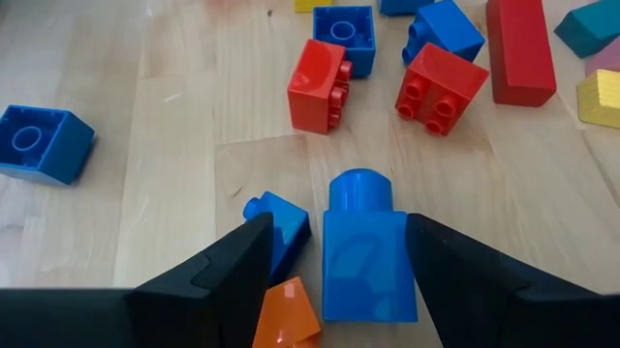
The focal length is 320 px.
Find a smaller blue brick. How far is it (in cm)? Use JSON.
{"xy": [281, 227], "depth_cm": 11.4}
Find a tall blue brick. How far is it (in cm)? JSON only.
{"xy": [366, 246], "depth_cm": 11.1}
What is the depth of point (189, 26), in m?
0.199
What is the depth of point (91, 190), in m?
0.157
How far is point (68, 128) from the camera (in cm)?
14.9
